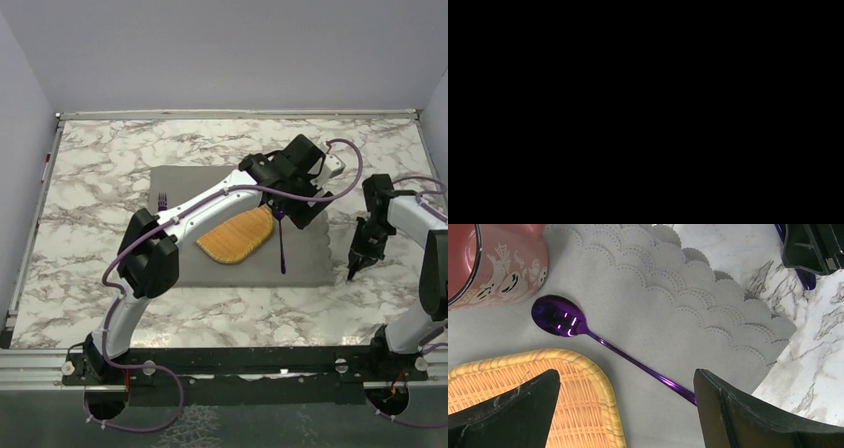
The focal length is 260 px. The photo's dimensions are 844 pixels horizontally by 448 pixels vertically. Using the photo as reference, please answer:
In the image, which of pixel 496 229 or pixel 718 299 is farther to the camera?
pixel 718 299

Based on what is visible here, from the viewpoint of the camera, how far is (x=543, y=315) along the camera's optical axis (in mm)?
240

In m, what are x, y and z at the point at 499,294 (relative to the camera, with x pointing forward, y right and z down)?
(0.185, -0.108, -0.030)

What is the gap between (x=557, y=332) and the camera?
0.252 metres

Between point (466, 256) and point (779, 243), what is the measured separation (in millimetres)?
310

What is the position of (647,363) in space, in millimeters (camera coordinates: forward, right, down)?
(275, 1, 29)

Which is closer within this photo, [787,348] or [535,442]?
[535,442]

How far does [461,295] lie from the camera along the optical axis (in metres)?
0.145

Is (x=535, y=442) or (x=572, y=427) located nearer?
(x=535, y=442)

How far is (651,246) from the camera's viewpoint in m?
0.247

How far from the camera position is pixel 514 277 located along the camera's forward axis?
188 mm

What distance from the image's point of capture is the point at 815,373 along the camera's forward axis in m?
0.291

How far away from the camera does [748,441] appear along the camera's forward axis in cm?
7.9

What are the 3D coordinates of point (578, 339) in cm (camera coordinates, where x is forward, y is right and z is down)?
(26.8, -7.1, 0.4)

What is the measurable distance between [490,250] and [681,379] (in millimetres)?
209

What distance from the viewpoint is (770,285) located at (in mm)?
271

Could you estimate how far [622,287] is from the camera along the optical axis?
0.259 meters

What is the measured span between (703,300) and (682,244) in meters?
0.060

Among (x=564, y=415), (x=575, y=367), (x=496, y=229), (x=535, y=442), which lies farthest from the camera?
(x=564, y=415)

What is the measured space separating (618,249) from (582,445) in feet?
0.705

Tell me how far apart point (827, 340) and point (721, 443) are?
25.0 centimetres

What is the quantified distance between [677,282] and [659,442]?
0.178m

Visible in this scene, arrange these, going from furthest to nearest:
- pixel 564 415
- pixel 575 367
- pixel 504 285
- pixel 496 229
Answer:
pixel 564 415 → pixel 575 367 → pixel 504 285 → pixel 496 229
